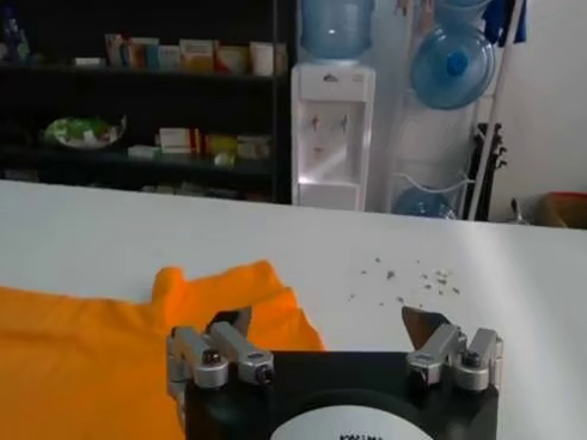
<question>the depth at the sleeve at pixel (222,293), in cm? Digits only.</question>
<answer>40.3</answer>
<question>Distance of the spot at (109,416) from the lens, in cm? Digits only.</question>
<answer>28.1</answer>
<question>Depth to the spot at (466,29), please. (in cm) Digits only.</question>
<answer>132.4</answer>
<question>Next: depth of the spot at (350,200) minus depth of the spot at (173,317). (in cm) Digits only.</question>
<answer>121.2</answer>
